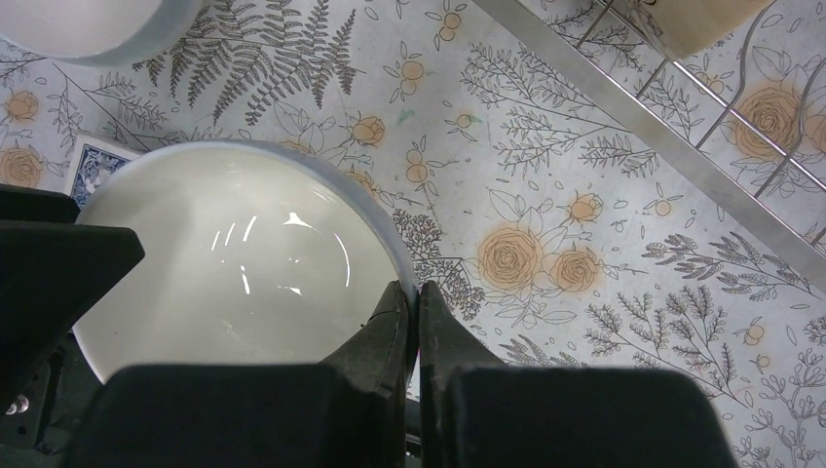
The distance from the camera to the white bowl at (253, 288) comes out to 17 cm.
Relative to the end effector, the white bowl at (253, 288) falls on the left.
